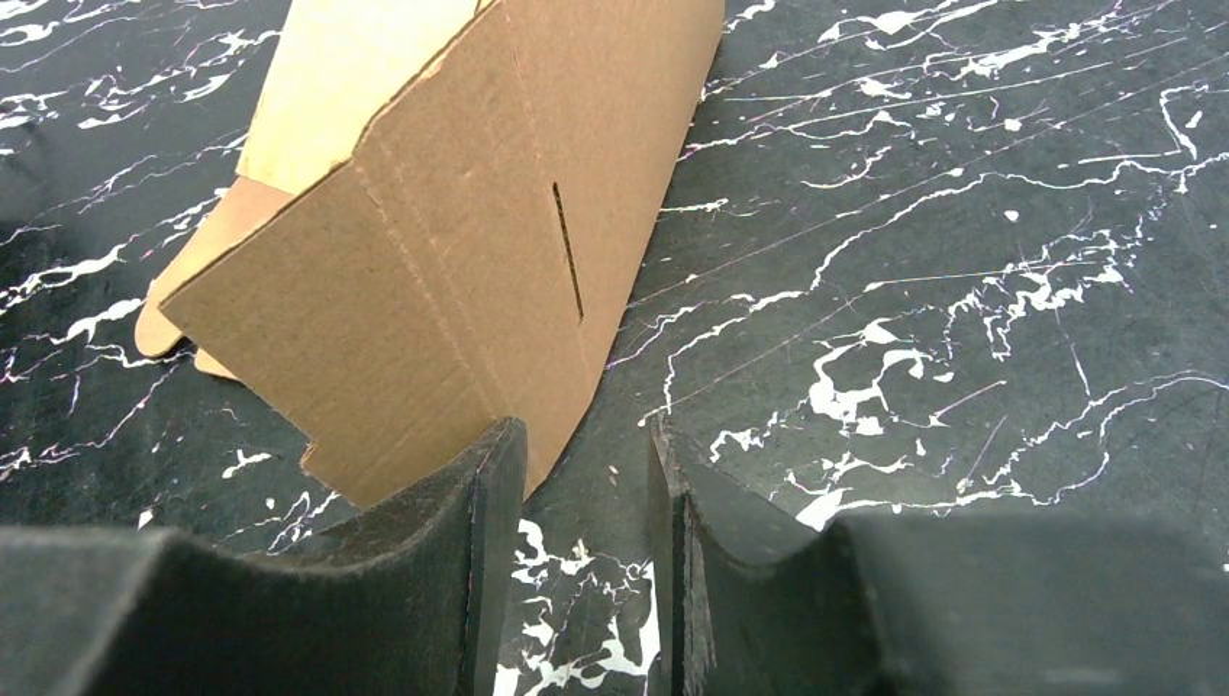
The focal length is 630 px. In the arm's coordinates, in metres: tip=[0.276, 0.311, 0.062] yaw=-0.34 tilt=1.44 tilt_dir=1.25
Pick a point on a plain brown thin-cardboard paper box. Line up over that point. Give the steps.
Plain brown thin-cardboard paper box: at (407, 303)
Going straight down, the gripper lands at: (606, 498)
Gap right in the picture: about -0.022 m
Gap up in the picture: about 0.000 m
Picture right, in the arm's axes = (cos(yaw), sin(yaw)) = (cos(-0.34), sin(-0.34)) = (0.943, -0.333)
Picture up, in the arm's axes = (-sin(yaw), cos(yaw)) = (0.333, 0.943)
Move = gap right * picture right + gap up * picture up = -0.022 * (0.943, -0.333) + 0.000 * (0.333, 0.943) = (-0.021, 0.007) m
Target = tip + move = (0.276, 0.311) + (-0.021, 0.007) = (0.255, 0.318) m
Length of the move = sqrt((-0.021)^2 + 0.007^2) = 0.022 m
Lined up to begin with (within 0.02 m)? 0.022 >= 0.02, so no
